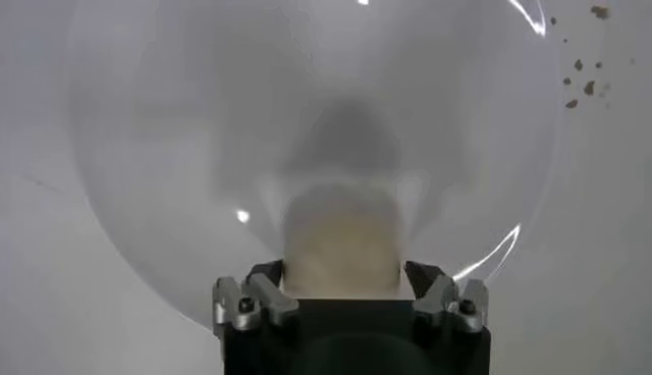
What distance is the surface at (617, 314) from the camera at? Depth: 28.1 centimetres.
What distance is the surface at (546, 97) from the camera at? Depth: 24.3 centimetres.
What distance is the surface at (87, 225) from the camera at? Depth: 22.4 centimetres.
